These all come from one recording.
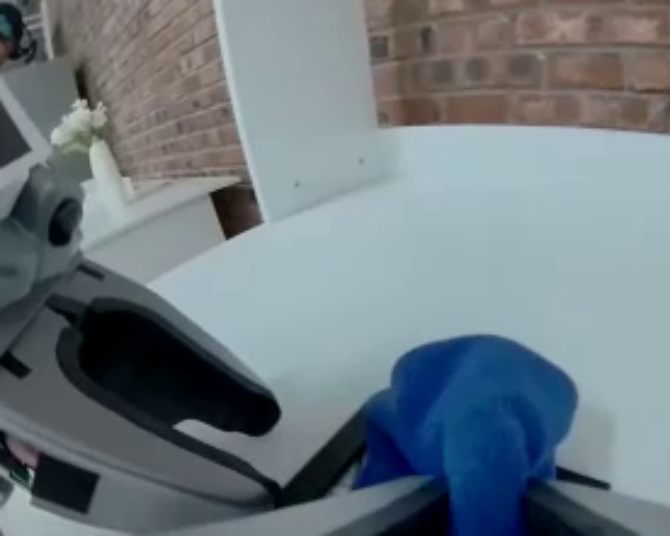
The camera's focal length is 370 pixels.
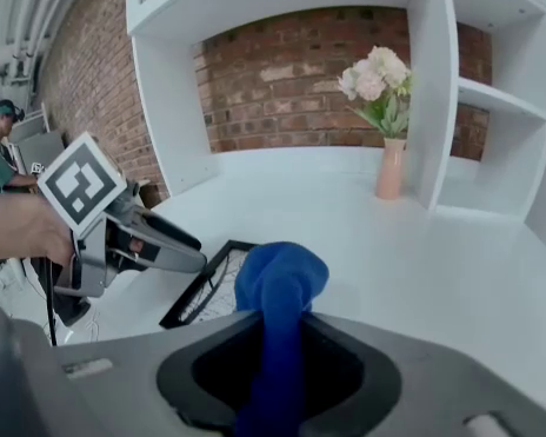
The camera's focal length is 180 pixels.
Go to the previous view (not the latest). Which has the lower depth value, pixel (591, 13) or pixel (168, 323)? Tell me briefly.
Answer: Measured from the camera, the closer of pixel (591, 13) and pixel (168, 323) is pixel (168, 323).
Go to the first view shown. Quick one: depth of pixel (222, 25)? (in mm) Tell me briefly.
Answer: Measured from the camera, pixel (222, 25) is 421 millimeters away.
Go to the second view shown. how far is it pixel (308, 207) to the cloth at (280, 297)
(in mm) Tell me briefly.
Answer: Pixel (308, 207) and the cloth at (280, 297) sit about 281 millimeters from each other.
